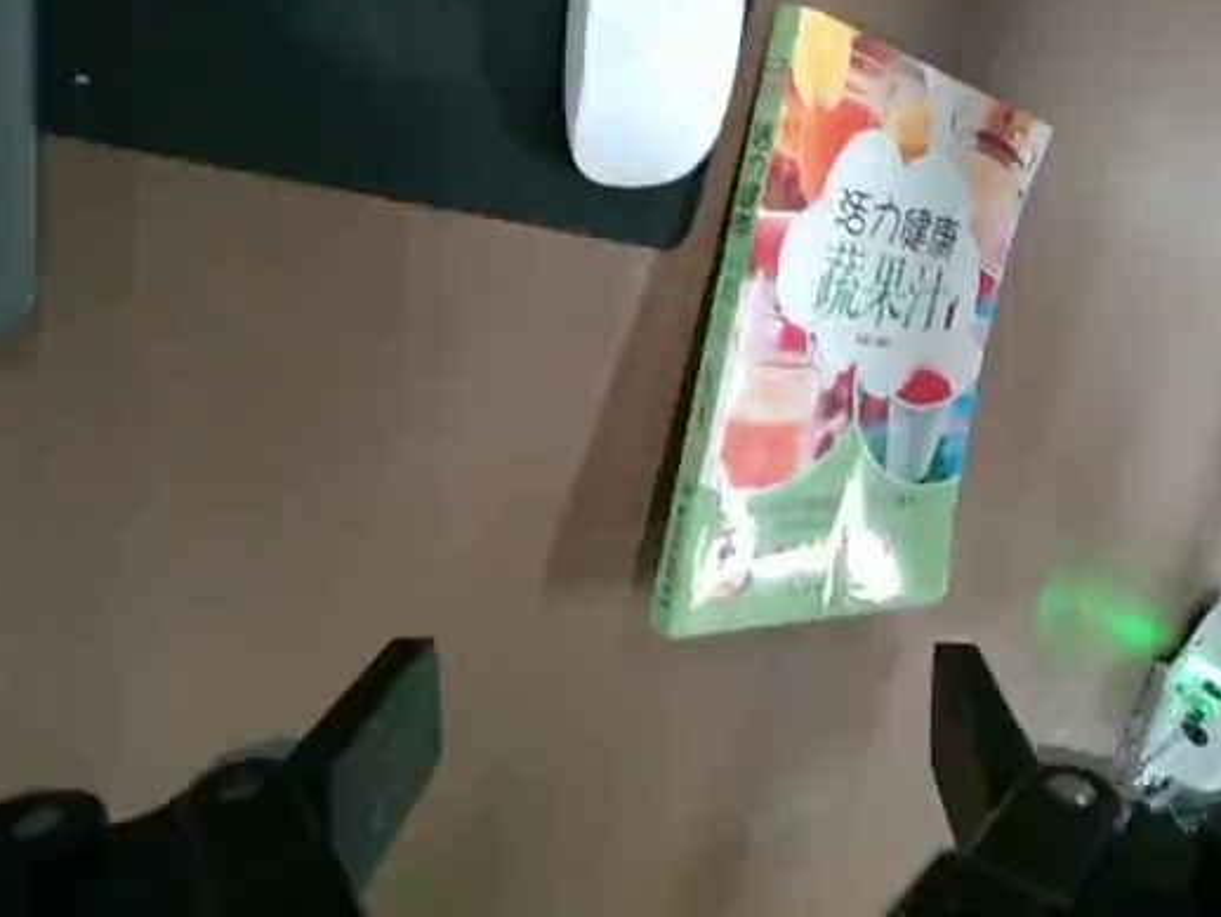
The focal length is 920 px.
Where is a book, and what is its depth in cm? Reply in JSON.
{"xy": [885, 180], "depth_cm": 38.2}
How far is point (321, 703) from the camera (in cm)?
30.0
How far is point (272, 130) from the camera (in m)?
0.234
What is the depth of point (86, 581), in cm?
24.1
